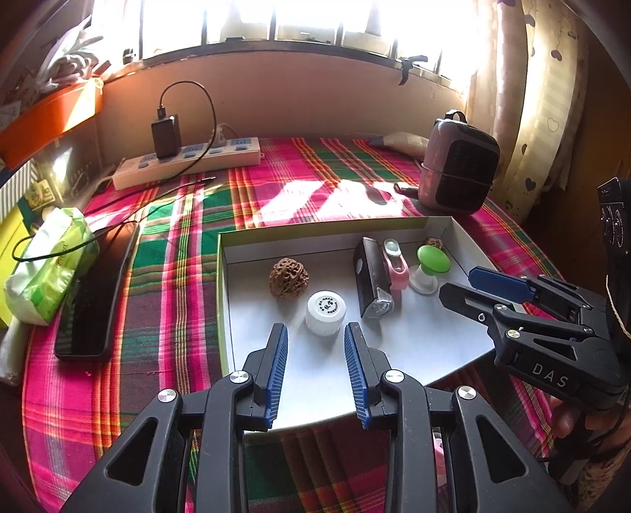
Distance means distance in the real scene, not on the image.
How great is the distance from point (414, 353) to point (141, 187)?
41.4 cm

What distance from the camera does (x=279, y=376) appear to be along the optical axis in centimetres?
8.7

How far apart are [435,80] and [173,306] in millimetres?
723

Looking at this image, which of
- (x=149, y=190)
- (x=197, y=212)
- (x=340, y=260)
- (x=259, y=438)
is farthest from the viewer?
(x=149, y=190)

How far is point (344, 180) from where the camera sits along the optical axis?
13.03 inches

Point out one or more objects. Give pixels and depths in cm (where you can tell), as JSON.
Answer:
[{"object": "green tissue pack", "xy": [47, 264]}, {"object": "dark phone", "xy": [97, 292]}, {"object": "black oblong case", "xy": [369, 276], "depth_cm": 17.8}, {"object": "white screw-cap jar", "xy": [326, 312], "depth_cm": 16.1}, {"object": "pink clip", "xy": [396, 264], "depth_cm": 20.2}, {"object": "grey heater", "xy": [456, 174], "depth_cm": 26.0}]

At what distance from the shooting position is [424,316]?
18.9cm

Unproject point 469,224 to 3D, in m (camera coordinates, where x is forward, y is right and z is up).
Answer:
(0.308, 0.231, 0.066)

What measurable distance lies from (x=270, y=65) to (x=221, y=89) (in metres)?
0.11

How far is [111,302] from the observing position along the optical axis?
150mm

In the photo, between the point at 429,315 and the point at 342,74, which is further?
the point at 342,74

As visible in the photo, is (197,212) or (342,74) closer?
(197,212)

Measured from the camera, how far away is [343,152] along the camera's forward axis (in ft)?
1.40

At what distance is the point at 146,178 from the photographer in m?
0.29

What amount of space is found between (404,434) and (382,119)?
61.1 cm

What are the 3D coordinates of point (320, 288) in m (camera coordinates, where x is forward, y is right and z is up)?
(0.197, 0.004, -0.016)

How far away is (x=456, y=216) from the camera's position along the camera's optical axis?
0.32m

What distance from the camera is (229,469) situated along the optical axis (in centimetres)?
4.0
